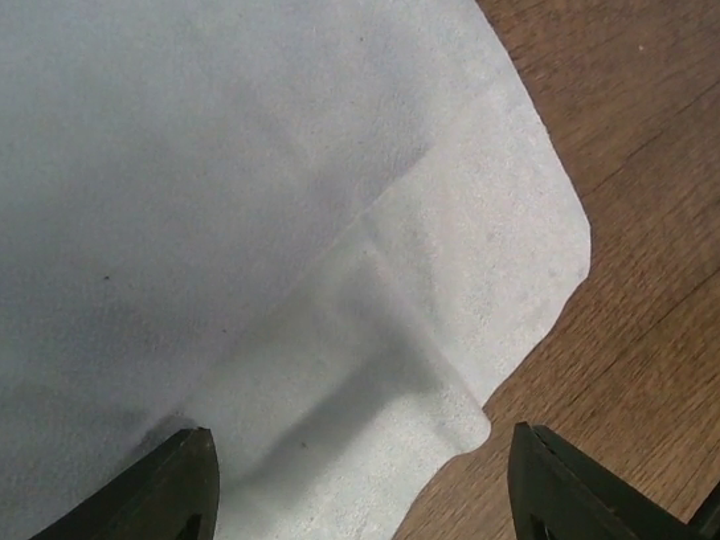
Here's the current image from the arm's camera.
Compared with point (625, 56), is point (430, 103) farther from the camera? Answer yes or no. No.
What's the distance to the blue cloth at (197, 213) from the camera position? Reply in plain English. I'd estimate 9.1 cm.
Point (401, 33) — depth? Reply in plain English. It's about 10.6 cm away.
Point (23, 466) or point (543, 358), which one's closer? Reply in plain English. Point (23, 466) is closer.
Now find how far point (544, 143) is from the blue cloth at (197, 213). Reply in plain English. Around 8.7 cm, point to point.
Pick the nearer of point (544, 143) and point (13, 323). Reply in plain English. Going with point (13, 323).
